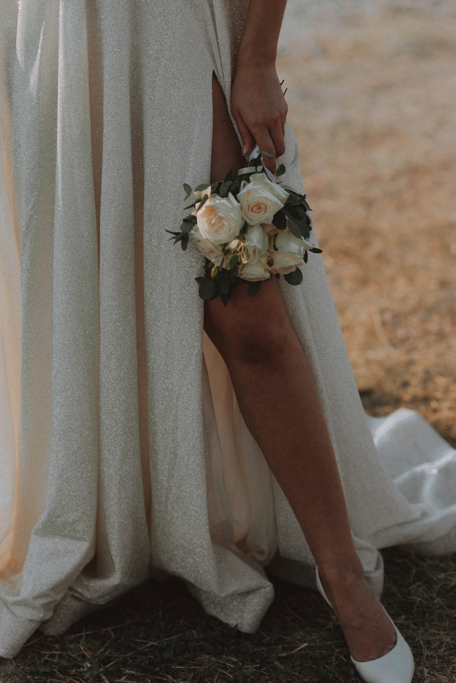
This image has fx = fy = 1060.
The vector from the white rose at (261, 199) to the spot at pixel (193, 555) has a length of 0.64 m.
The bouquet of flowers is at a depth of 1.63 m.
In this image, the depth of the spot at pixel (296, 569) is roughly 1.98 m.
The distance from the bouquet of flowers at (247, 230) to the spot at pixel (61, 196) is 0.33 m.
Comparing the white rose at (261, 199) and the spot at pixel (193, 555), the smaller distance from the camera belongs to the white rose at (261, 199).
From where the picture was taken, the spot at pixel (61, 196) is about 1.74 m away.
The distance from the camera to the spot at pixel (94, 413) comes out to 1.81 m.
